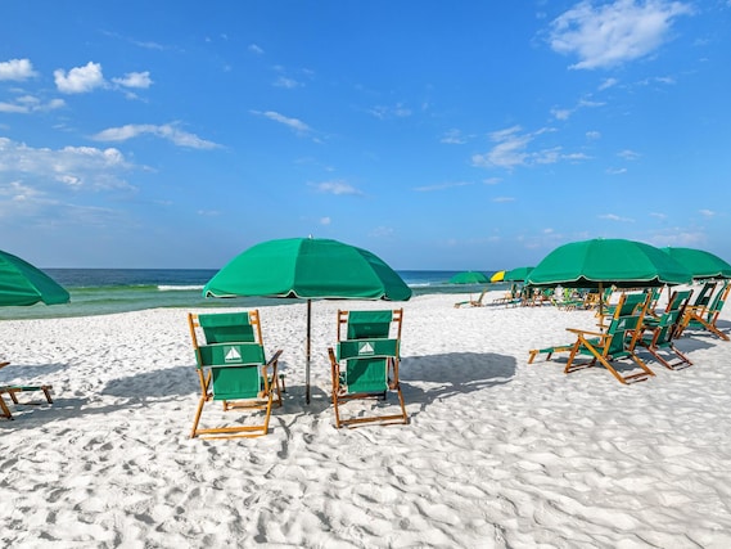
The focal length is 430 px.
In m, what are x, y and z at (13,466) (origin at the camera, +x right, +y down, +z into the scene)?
(-3.03, 1.65, 3.62)

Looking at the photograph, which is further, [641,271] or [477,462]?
[641,271]

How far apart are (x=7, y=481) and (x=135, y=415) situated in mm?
1567

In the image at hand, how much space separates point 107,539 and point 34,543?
0.43 m

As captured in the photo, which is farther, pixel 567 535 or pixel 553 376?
pixel 553 376

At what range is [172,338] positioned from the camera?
428 inches

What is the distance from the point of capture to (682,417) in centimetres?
471

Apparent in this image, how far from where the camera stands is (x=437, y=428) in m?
4.49

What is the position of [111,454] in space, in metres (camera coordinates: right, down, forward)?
(-2.32, 1.64, 3.86)

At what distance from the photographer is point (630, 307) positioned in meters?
6.67

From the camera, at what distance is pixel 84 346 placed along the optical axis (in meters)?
9.96

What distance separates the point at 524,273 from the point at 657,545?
17815 millimetres

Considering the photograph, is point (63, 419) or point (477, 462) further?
point (63, 419)

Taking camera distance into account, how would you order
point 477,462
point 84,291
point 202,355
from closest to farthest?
point 477,462 → point 202,355 → point 84,291

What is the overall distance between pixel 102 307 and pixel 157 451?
25016 mm

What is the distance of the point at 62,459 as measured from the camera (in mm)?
3753

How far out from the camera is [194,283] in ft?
217

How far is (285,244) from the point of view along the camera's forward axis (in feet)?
15.4

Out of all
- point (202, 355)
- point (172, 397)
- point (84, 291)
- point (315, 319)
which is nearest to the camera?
point (202, 355)

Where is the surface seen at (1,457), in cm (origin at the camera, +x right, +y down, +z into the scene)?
(-328, 165, 380)

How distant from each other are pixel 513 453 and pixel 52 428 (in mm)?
4745

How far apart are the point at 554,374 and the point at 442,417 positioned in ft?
9.08

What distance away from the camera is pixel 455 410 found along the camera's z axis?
505 centimetres
